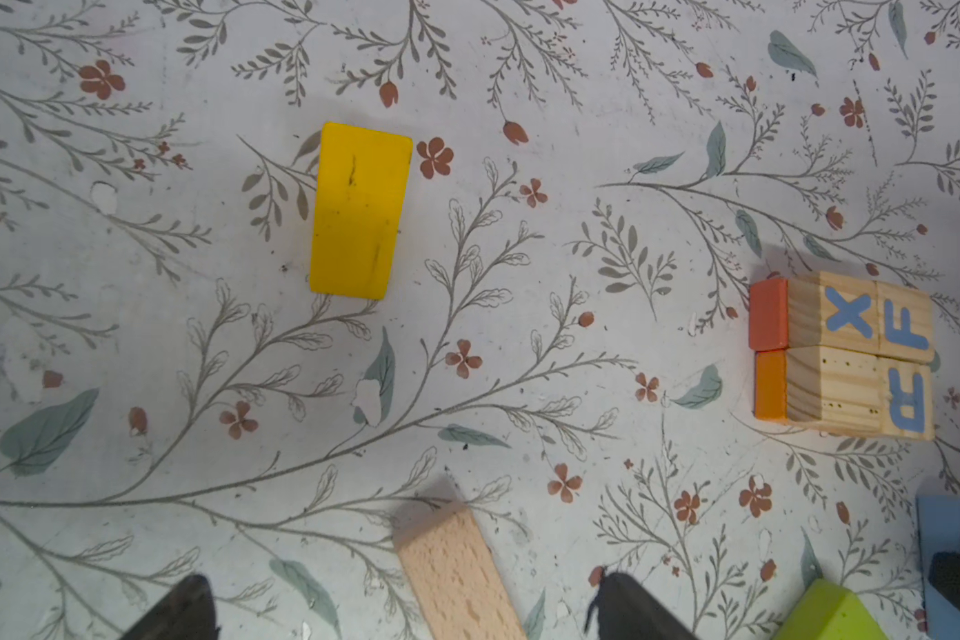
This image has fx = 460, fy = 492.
Prompt: If you swept your eyes down from the top edge of the picture, which of the yellow block at (365,158) or the tan block at (443,554) would you come to first? Answer in JSON.
Response: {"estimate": "the yellow block"}

Prompt: If the image is read out row by row starting from the top, is the orange block at (770,327) reached after the yellow block at (365,158)? Answer in JSON.
Response: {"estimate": "yes"}

Prompt: If a pan meant to centre the orange block at (770,327) went the right way but far too far, which edge of the view would the orange block at (770,327) drift toward, right or left? Answer in JSON.
Response: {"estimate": "left"}

Prompt: Which direction, right or left from the camera's perspective, does the tan block at (443,554) travel if someone pushes it directly toward the orange block at (770,327)? Answer in JSON.
Response: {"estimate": "right"}

